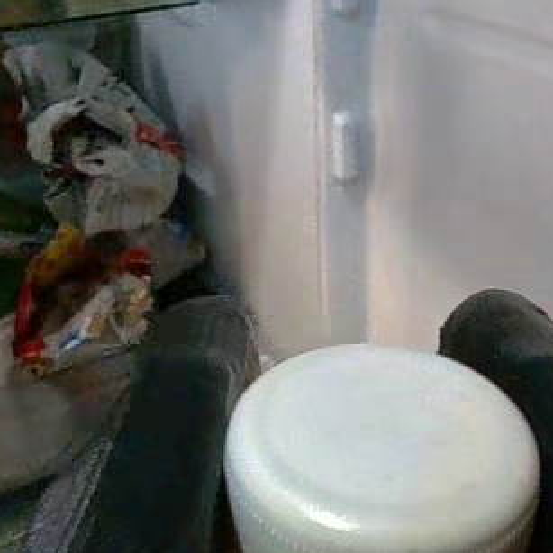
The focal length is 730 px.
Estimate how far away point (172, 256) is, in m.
0.552
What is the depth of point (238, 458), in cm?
6.4
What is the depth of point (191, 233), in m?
0.610
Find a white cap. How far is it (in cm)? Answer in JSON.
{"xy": [384, 467], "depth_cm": 6.2}
